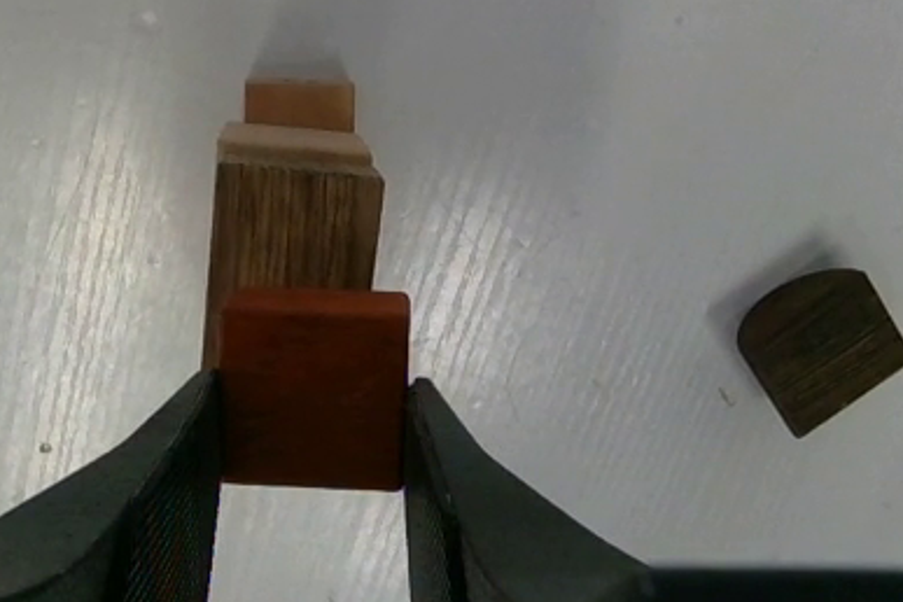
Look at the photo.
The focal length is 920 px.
Which arrow key, left or right, moves a cursor on this image from the dark brown block seen at 822,339 toward the small reddish-brown block seen at 313,367?
=> left
If we keep only the pixel columns to the left of the dark brown block seen at 822,339's center, is the small reddish-brown block seen at 313,367's center kept?
=> yes
